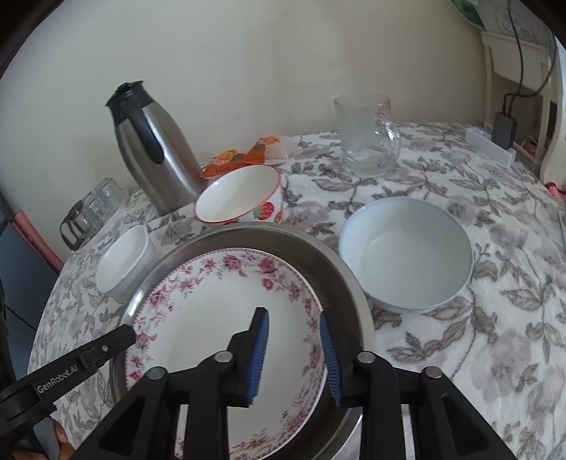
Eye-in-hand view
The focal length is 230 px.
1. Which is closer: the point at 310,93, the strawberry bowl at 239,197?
strawberry bowl at 239,197
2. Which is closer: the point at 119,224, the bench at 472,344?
bench at 472,344
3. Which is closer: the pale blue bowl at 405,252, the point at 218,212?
pale blue bowl at 405,252
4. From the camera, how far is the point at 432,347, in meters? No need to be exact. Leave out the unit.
0.14
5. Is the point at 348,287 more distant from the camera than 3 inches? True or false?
true
